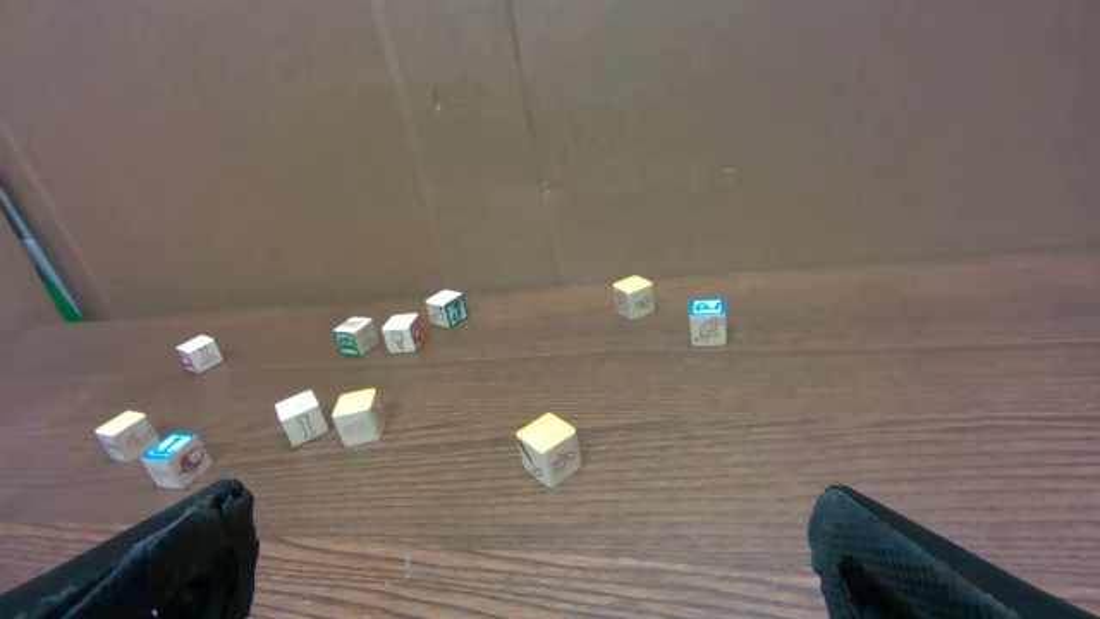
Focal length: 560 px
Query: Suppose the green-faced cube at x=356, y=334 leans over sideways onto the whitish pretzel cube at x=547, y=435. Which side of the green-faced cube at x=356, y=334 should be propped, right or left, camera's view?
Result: right
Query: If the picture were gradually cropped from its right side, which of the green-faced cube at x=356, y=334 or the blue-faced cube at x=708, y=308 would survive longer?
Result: the green-faced cube
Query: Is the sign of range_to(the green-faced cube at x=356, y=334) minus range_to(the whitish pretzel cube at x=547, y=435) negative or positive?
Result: positive
